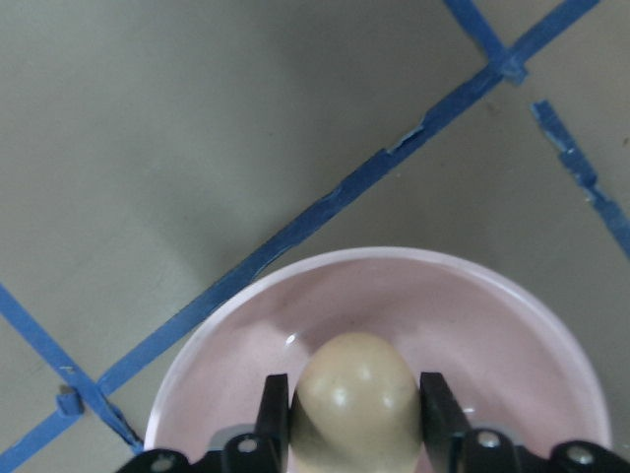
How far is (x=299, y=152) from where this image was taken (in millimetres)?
210

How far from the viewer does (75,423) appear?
0.727 feet

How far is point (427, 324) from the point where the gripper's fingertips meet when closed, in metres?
0.060

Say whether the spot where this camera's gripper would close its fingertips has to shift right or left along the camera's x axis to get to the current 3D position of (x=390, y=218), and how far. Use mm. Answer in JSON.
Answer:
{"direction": "right", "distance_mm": 21}

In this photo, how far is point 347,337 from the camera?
0.158 m

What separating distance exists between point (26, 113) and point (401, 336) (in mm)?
198

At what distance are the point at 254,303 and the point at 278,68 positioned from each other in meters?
0.105

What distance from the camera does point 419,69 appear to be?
0.676 ft

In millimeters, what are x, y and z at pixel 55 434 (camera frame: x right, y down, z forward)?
(-129, 97, 222)

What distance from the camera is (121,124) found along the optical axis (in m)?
0.207

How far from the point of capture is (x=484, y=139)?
0.687ft

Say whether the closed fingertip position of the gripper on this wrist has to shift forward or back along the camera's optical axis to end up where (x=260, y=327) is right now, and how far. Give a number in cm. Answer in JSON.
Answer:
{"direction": "forward", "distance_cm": 3.4}

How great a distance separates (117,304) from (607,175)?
239 mm

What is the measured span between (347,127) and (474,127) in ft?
0.191

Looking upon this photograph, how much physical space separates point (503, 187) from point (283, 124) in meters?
0.106

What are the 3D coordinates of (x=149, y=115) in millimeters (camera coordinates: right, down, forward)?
(-77, -54, 207)

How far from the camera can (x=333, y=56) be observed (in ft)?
0.673

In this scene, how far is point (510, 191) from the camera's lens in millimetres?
213

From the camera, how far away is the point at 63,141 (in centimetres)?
20.7

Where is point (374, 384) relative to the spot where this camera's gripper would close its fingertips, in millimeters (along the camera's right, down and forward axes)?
(5, -12, -17)

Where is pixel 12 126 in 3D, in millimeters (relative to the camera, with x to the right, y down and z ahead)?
(-139, -49, 205)

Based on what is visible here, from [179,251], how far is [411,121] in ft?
0.405
